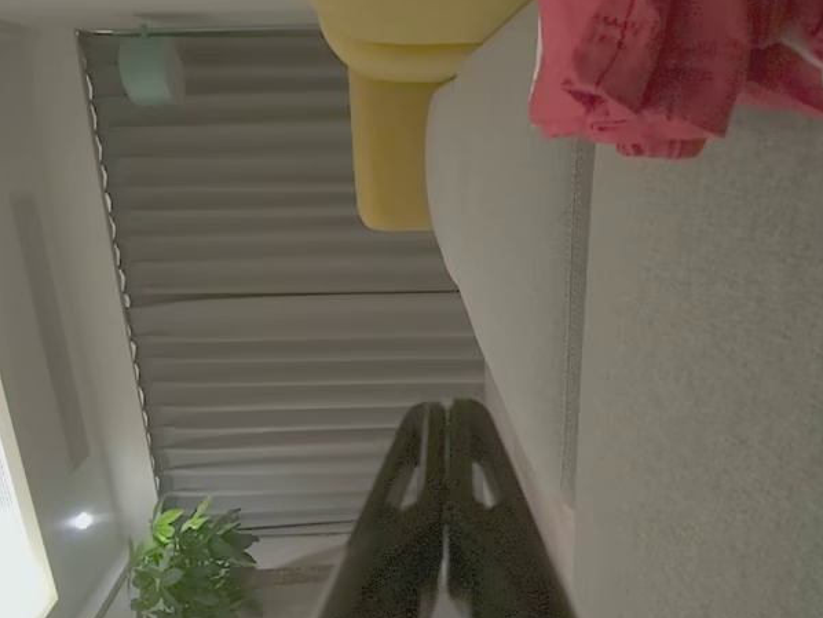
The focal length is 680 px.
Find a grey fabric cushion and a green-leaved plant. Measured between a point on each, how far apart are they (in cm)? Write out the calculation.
Grey fabric cushion: pixel (509, 178), depth: about 78.2 cm
Green-leaved plant: pixel (191, 566), depth: about 359.1 cm
Gap in the image plane: about 188.8 cm
Depth gap = 359.1 - 78.2 = 280.9 cm
Straight-line distance = sqrt(gap in the image plane^2 + depth gap^2) = sqrt(188.8^2 + 280.9^2) = 338.5 cm
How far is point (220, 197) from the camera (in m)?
3.749
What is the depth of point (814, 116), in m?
0.182
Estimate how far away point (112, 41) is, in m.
3.412
